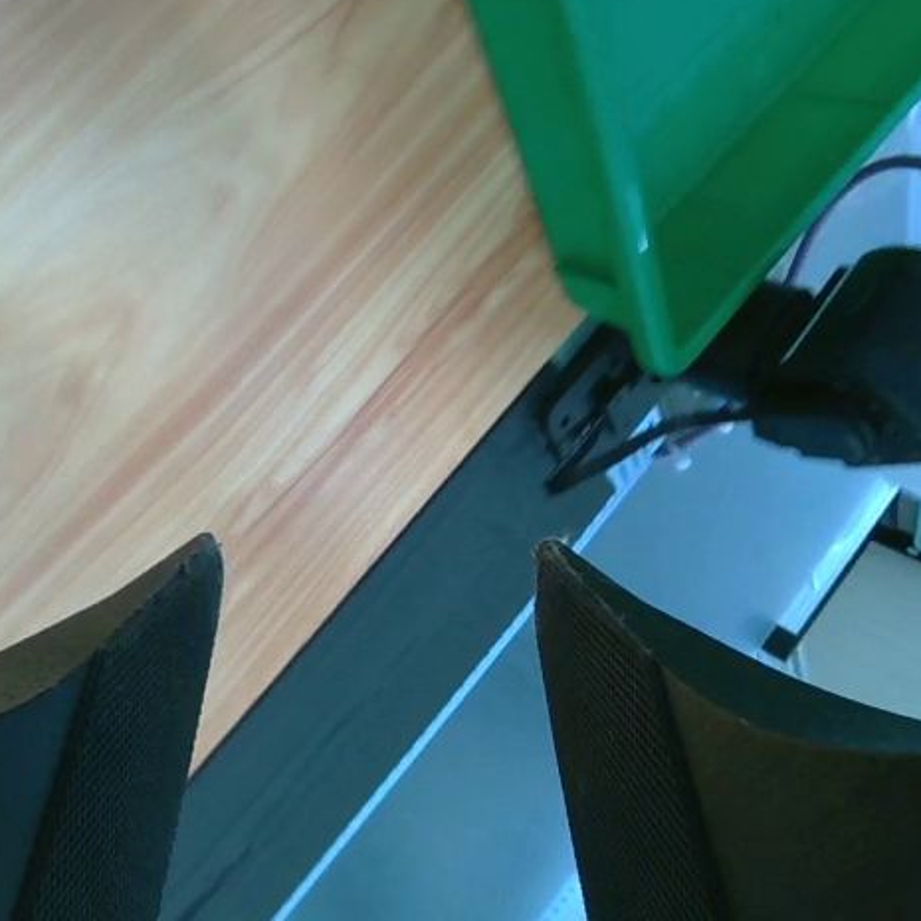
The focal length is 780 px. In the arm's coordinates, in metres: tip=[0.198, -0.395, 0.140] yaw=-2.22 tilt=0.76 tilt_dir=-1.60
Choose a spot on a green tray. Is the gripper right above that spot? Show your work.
Green tray: at (696, 109)
Where the gripper would land: (126, 372)
Offset right in the image ~ 0.285 m
Offset up in the image ~ 0.072 m
Image right, in the arm's axes = (cos(yaw), sin(yaw)) = (cos(-2.22), sin(-2.22)) = (-0.605, -0.797)
Image up, in the arm's axes = (-sin(yaw), cos(yaw)) = (0.797, -0.605)
Move = offset right * image right + offset up * image up = 0.285 * (-0.605, -0.797) + 0.072 * (0.797, -0.605) = (-0.115, -0.271) m
Goal = tip + move = (0.198, -0.395) + (-0.115, -0.271) = (0.083, -0.666) m
Length of the move = sqrt((-0.115)**2 + (-0.271)**2) = 0.294 m
Lined up (within 0.02 m)? 0.294 >= 0.02, so no
